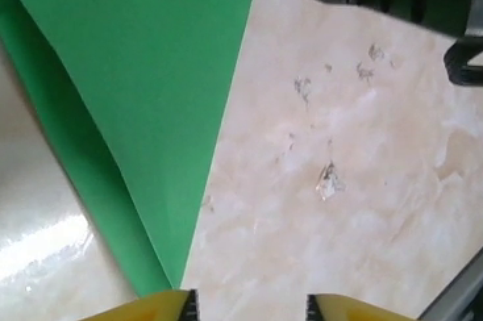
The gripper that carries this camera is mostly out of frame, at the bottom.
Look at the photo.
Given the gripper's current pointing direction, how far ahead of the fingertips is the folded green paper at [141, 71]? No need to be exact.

The folded green paper at [141, 71]: 6 cm.

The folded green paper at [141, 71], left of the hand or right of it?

Easy: left.

